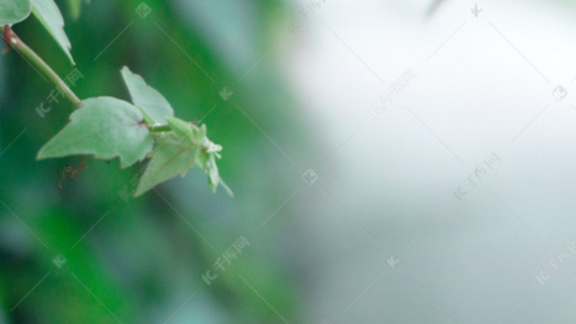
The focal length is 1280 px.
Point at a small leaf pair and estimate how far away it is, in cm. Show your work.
Pixel: (137, 136)
Opposite edges: (69, 121), (219, 155)
Apparent size = √((219 - 69)² + (155 - 121)²) = 154 px
Physical size ≈ 4.4 cm
Depth = focal length · physical size / apparent size = 1280 · 4.4 / 154 = 36.6 cm
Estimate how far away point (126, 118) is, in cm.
36.7
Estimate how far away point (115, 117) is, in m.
0.365
